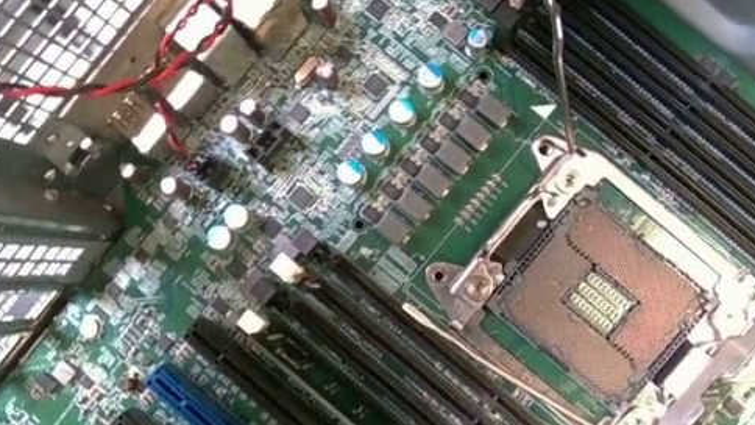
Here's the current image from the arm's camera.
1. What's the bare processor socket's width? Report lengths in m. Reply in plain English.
The bare processor socket measures 0.058 meters across.
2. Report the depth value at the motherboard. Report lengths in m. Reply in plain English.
The picture puts the motherboard at a depth of 0.211 meters.
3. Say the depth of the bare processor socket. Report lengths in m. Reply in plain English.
Seen from the camera, the bare processor socket lies at a depth of 0.207 meters.
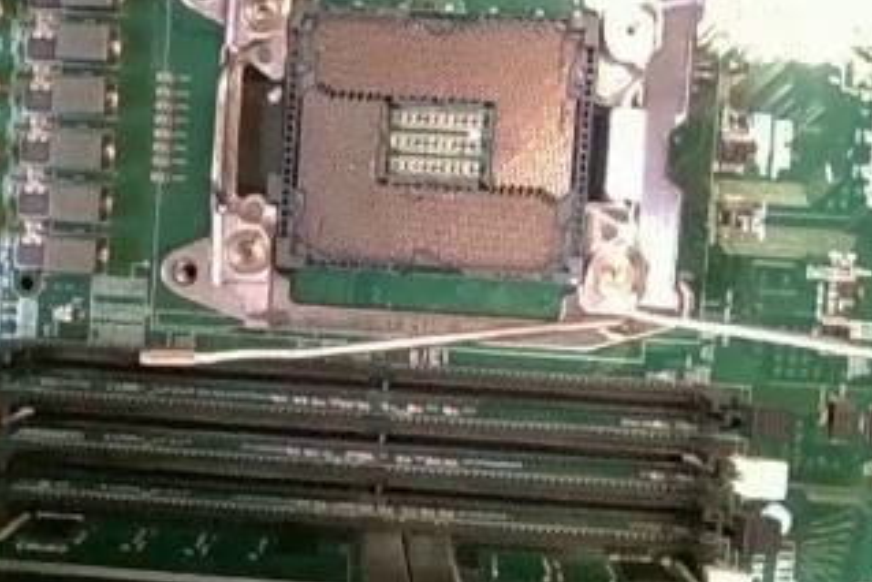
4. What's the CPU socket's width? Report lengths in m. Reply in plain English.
The CPU socket measures 0.058 meters across.
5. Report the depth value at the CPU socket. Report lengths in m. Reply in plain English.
The picture puts the CPU socket at a depth of 0.209 meters.
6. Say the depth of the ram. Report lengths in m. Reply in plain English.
Seen from the camera, the ram lies at a depth of 0.202 meters.
